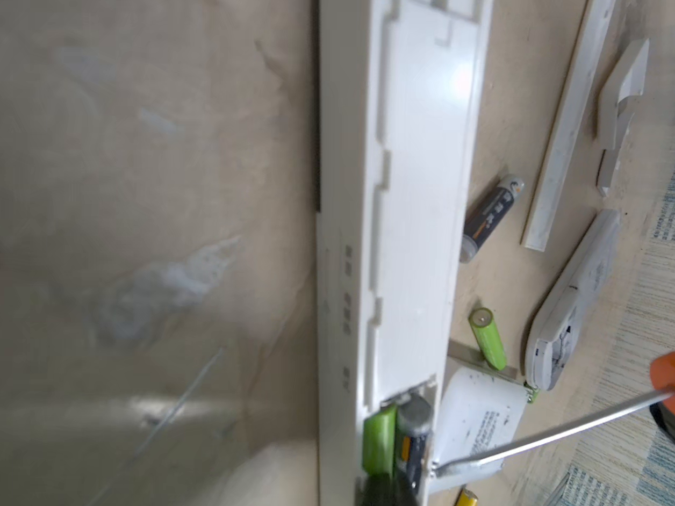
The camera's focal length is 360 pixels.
Distance to the camera of the screwdriver at (563, 431), compared with the slim remote at (574, 298): closer.
Sideways direction for the slim remote at (574, 298) to reach alignment with the gripper, in image terms: left.
The wide remote at (476, 418) is the target; the vertical direction the slim remote at (574, 298) needs to travel in the image is down.
Along the camera's depth axis, the wide remote at (476, 418) relative to the slim remote at (574, 298) is closer.
The way the screwdriver at (563, 431) must go, vertically in the frame, to land at the slim remote at (574, 298) is up.
The gripper backs away from the screwdriver at (563, 431) by moving to the left.
